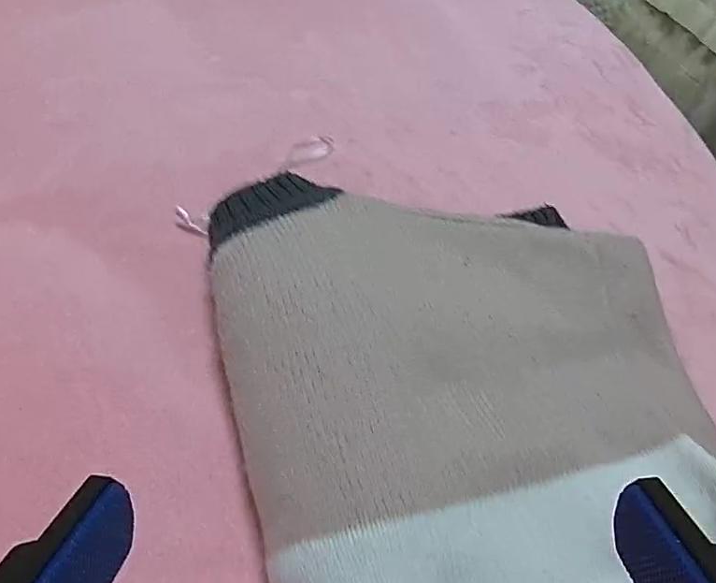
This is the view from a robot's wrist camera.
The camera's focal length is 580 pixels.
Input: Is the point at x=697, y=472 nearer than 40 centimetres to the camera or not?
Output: Yes.
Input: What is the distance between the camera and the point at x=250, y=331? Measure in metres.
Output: 0.243 metres.
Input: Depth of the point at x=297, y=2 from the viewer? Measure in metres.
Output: 0.524 metres.
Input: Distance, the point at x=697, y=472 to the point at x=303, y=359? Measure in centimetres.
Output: 19.3 centimetres.
